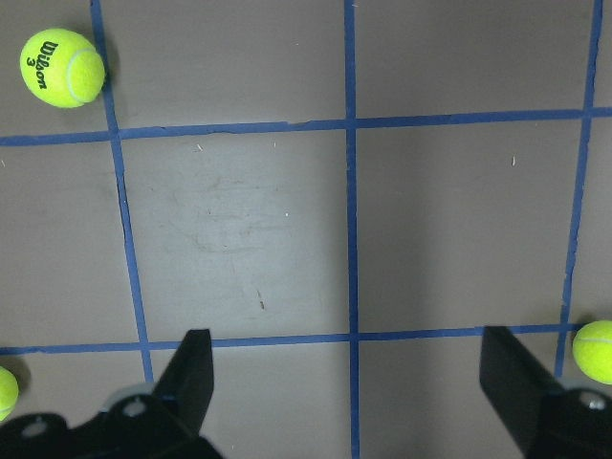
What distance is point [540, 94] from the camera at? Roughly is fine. Approximately 0.45 m.
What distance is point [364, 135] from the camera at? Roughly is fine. Approximately 0.45 m.
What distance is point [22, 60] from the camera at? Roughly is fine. Approximately 0.38 m.
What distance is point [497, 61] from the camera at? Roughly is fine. Approximately 0.44 m.
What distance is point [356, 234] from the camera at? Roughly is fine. Approximately 0.48 m.
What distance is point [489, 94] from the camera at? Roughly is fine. Approximately 0.45 m.
